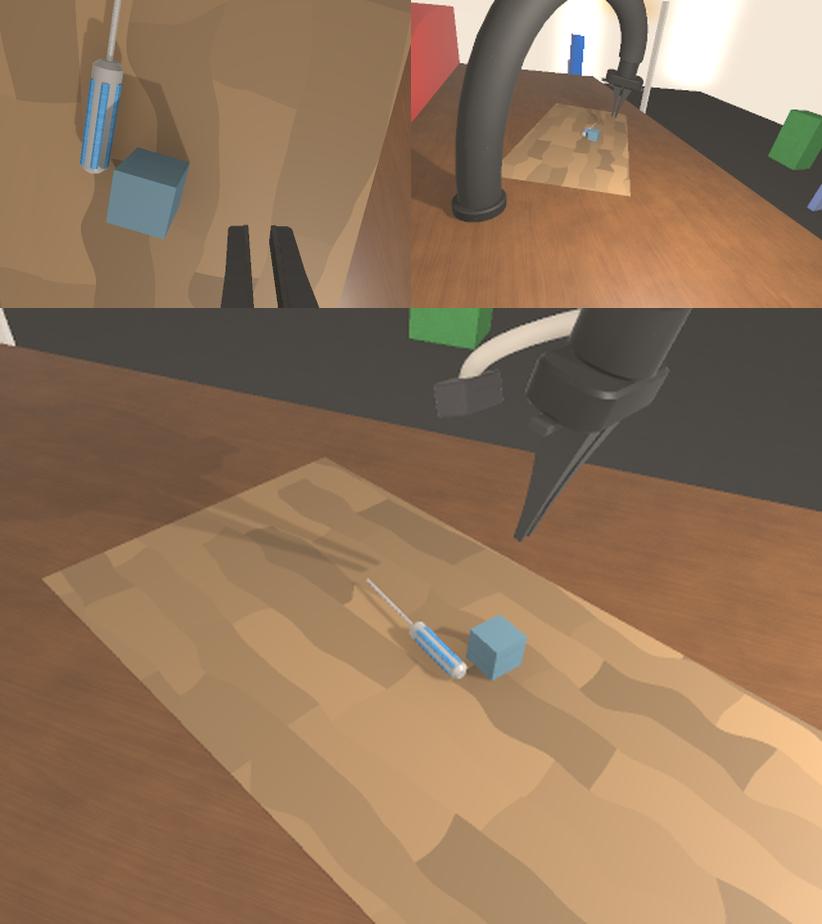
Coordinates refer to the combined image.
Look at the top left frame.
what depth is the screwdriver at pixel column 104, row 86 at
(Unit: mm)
156mm

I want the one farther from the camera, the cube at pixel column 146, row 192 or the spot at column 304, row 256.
the spot at column 304, row 256

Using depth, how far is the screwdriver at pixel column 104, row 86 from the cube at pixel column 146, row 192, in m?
0.055m

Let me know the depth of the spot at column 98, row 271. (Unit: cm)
22.2cm

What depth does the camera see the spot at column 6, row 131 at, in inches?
7.6in

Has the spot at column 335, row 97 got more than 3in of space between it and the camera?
yes

